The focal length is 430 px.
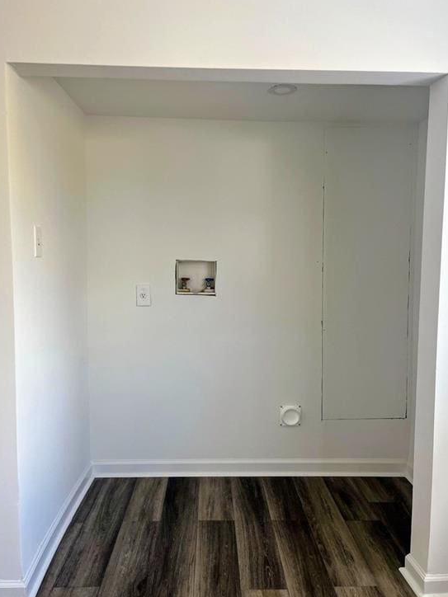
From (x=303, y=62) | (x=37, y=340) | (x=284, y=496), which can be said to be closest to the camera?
(x=303, y=62)

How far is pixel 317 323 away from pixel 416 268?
71 centimetres

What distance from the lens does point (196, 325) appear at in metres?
2.67

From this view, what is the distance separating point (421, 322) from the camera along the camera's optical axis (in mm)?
1809

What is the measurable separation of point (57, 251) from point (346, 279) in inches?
66.5

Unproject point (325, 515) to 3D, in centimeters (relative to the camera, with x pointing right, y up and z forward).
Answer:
(55, -118, 231)

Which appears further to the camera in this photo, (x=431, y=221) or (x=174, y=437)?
(x=174, y=437)

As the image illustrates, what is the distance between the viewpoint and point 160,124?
257cm

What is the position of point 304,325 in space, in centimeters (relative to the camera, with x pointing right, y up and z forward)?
(51, -17, 269)

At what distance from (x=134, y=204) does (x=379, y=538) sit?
227cm

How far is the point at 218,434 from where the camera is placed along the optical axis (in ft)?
8.95

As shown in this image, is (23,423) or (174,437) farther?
(174,437)

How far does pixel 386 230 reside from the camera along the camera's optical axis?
266 cm

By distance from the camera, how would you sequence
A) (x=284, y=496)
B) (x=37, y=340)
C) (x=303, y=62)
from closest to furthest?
1. (x=303, y=62)
2. (x=37, y=340)
3. (x=284, y=496)

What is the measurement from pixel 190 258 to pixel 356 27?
1.47 metres

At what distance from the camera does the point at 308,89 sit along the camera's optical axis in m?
2.07

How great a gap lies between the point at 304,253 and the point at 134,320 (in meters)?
1.14

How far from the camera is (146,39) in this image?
1550 mm

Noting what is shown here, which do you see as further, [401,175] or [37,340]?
[401,175]

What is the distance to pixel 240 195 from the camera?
2.62m

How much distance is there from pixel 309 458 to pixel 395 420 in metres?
0.61

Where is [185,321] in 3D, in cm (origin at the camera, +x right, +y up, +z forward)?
(-24, -14, 267)

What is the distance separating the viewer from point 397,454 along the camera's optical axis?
2767mm
